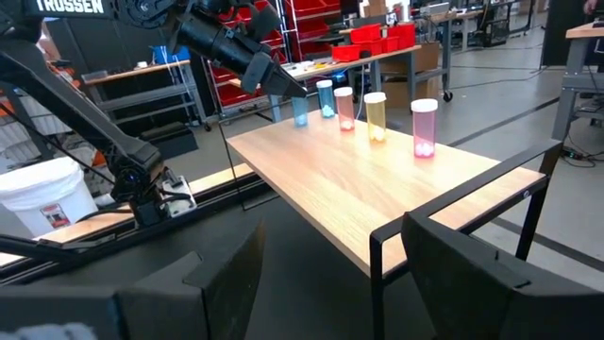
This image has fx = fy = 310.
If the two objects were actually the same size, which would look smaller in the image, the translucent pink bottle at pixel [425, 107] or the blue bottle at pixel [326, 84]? the blue bottle
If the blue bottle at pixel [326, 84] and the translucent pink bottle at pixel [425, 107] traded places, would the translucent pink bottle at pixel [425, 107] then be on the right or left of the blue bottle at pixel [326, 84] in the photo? left
